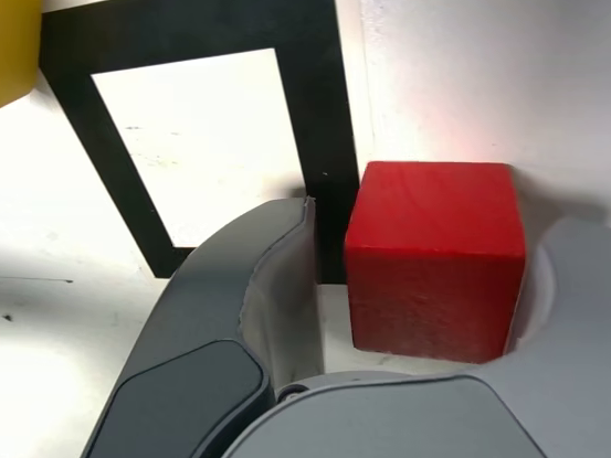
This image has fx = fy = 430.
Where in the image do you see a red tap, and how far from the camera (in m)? no red tap visible
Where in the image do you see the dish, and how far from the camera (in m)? not in frame
